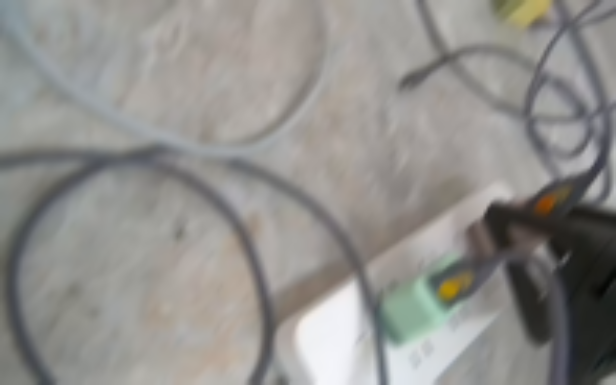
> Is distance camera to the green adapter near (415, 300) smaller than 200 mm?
no
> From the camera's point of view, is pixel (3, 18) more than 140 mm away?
yes
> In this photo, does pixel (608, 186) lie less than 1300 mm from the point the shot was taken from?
yes
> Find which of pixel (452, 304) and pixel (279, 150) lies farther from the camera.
pixel (279, 150)
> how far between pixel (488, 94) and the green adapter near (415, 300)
around 272 mm
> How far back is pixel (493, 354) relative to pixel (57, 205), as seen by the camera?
around 101 mm
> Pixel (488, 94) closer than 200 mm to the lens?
no
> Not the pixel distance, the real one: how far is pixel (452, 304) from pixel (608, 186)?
around 359 mm
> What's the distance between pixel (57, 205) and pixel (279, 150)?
around 130 mm
